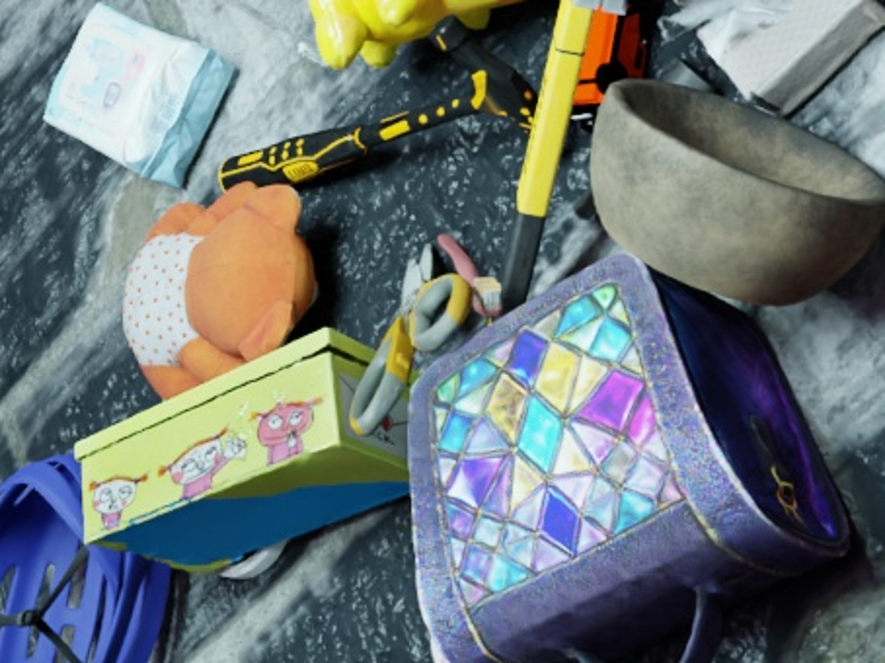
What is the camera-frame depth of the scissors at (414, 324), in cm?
111.0
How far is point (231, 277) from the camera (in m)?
1.226
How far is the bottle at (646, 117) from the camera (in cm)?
108.7
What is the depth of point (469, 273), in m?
1.105
